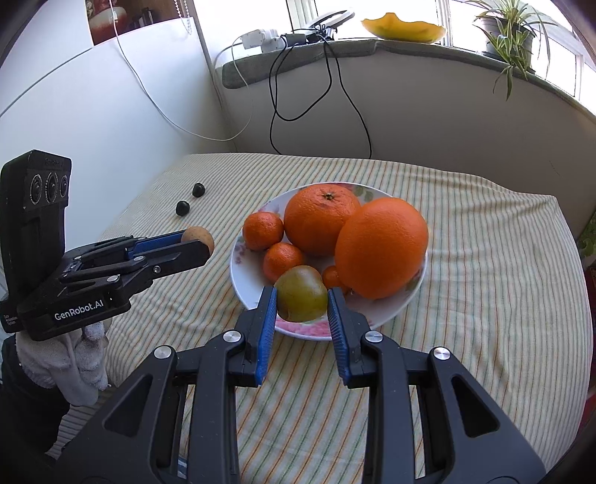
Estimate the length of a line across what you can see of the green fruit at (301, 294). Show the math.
Physical size ≈ 3.1 cm
Edge pixels: (298, 266), (304, 322)
Size in pixels = √((304 − 298)² + (322 − 266)²) = 56 px
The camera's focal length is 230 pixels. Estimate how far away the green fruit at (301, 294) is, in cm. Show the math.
Distance = focal length × physical size ÷ size in pixels = 230 × 3.1 ÷ 56 = 12.7 cm
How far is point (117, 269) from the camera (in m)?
0.098
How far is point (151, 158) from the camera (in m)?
0.450
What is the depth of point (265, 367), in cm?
7.5
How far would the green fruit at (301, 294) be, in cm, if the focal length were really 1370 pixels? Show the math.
Distance = focal length × physical size ÷ size in pixels = 1370 × 3.1 ÷ 56 = 75.8 cm
